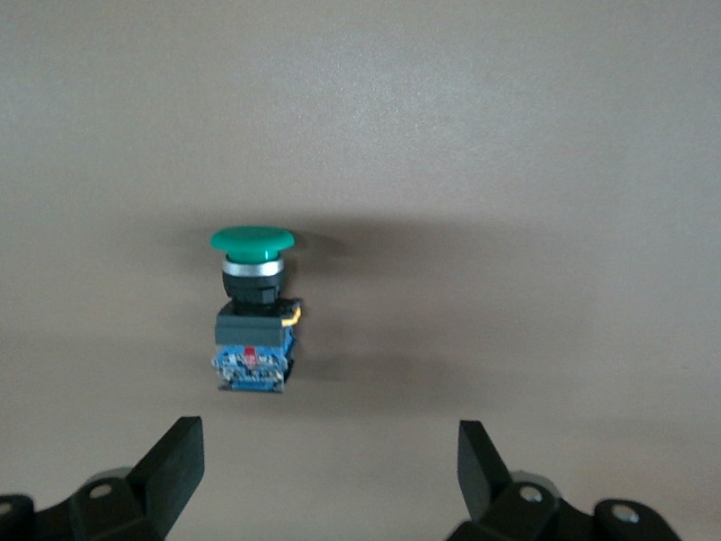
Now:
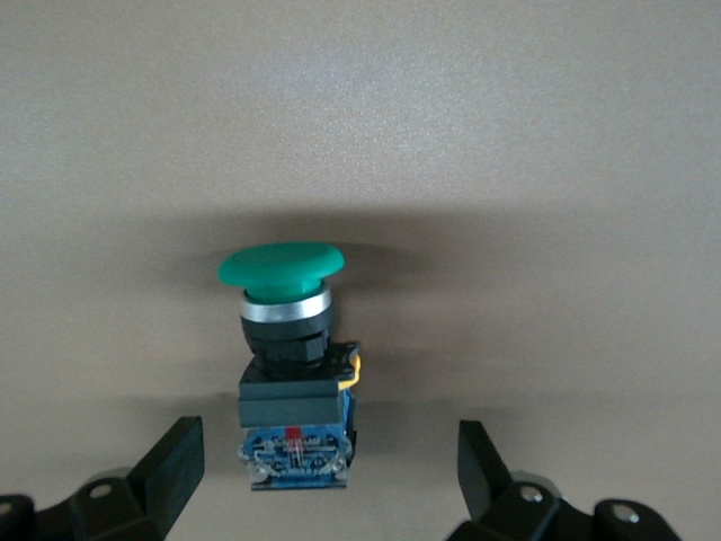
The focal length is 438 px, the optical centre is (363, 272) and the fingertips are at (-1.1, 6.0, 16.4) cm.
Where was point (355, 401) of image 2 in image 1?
[296, 340]
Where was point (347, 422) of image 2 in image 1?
[287, 350]
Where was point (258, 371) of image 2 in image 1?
[230, 309]
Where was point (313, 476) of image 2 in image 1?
[260, 382]
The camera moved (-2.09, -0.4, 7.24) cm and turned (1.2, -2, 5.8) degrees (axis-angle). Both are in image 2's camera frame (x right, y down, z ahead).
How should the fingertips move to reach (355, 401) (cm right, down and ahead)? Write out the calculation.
Same point in image 1: (296, 340)
Lens distortion: small
Without the rotation = (296, 340) rotated by (-1.2, 2, -5.8) degrees = (319, 355)
Shift in y = 355 - 401 = -46 px
Pixels from centre = 355 - 272 = 83 px
Depth = (focal length × move down - pixels from centre × move ahead) / shift = (438 × (-0.4) - 83 × 7.24) / (-46) = (-175.2 - 600.92) / (-46) = -776.12 / (-46) = 16.9 cm
Right of the camera = (x - centre x) × depth / focal length = (355 - 363) × 16.9 / 438 = -0.3 cm
Down from the camera = (y - centre y) × depth / focal length = (401 - 272) × 16.9 / 438 = 5.0 cm
From the fingertips = (right, down, depth) - fingertips = (-0.3, 5.0, 16.9) - (-1.1, 6.0, 16.4) = (0.8, -1.0, 0.5) cm
Between the fingers? maybe
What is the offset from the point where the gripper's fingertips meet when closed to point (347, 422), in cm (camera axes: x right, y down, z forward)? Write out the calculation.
Same point in image 1: (287, 350)
Lens distortion: small
Without the rotation = (287, 350) rotated by (-1.2, 2, -5.8) degrees = (311, 366)
Shift in y = 366 - 422 = -56 px
Pixels from centre = 366 - 272 = 94 px
Depth = (focal length × move down - pixels from centre × move ahead) / shift = (438 × (-0.4) - 94 × 7.24) / (-56) = (-175.2 - 680.56) / (-56) = -855.76 / (-56) = 15.3 cm
Right of the camera = (x - centre x) × depth / focal length = (347 - 363) × 15.3 / 438 = -0.6 cm
Down from the camera = (y - centre y) × depth / focal length = (422 - 272) × 15.3 / 438 = 5.2 cm
From the fingertips = (right, down, depth) - fingertips = (-0.6, 5.2, 15.3) - (-1.1, 6.0, 16.4) = (0.5, -0.8, -1.1) cm
Between the fingers? yes
